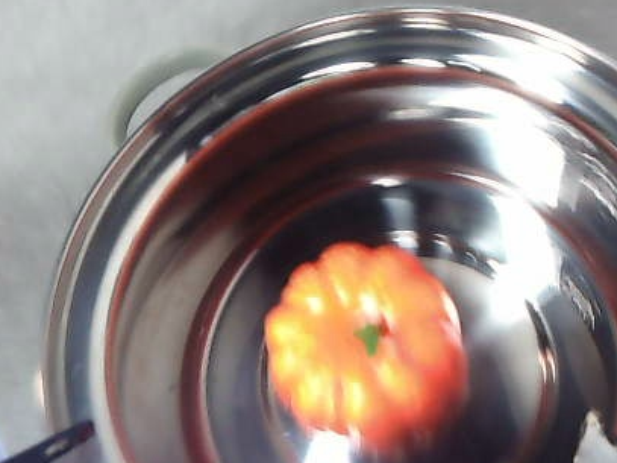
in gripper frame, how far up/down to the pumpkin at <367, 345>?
38 millimeters down.
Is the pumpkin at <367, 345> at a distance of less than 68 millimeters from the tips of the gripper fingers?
No.
